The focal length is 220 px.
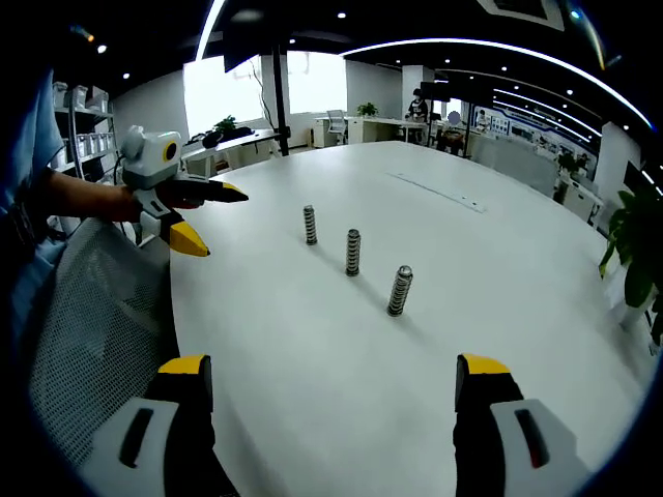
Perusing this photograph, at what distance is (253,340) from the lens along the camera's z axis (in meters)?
0.193

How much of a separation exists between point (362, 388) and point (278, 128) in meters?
1.094

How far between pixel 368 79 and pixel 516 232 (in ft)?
19.189

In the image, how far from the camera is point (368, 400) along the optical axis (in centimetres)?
14.7

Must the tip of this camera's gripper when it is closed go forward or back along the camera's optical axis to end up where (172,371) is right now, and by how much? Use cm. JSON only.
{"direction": "back", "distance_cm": 5.7}

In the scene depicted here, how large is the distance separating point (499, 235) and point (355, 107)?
550.7cm

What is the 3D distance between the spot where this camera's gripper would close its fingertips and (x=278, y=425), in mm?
85

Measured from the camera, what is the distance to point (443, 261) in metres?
0.277

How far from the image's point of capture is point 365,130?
10.999ft

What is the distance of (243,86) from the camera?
302.0 centimetres

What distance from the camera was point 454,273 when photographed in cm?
25.7

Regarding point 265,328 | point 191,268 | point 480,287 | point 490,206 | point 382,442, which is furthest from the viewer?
point 490,206

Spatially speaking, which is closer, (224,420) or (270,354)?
(224,420)

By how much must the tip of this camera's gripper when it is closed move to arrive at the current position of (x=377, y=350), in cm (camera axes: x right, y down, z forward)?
(3.4, 2.3, 5.8)

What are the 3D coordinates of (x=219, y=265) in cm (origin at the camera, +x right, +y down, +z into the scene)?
(-16.7, 1.3, 28.4)

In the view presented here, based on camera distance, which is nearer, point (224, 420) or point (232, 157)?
point (224, 420)

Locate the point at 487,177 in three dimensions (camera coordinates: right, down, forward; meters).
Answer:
(0.570, -0.298, 0.637)

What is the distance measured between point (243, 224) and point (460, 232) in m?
0.388

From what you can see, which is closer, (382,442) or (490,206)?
(382,442)

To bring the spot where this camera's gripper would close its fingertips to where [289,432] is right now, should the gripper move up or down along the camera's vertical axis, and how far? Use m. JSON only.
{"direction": "down", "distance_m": 0.072}

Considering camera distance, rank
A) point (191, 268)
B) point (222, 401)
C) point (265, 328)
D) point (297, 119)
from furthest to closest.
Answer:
point (297, 119)
point (191, 268)
point (265, 328)
point (222, 401)

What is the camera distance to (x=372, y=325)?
20.5 cm

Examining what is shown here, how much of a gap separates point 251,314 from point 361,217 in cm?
24.5

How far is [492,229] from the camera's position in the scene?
34.5cm

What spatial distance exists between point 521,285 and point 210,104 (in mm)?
4769

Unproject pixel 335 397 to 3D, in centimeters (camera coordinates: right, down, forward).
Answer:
(0.0, 11.3, 15.0)

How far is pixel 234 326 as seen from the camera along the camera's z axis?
0.670ft
